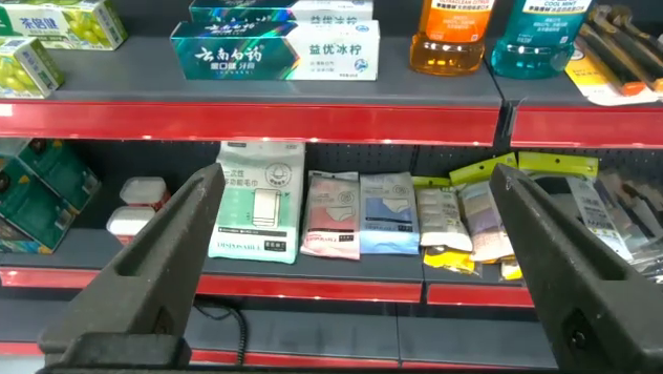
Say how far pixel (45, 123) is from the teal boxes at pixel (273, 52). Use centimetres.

26.5 cm.

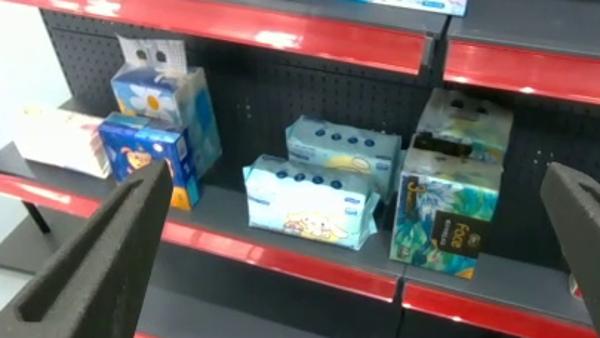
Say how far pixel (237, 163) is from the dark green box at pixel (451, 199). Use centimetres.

45.8 cm.

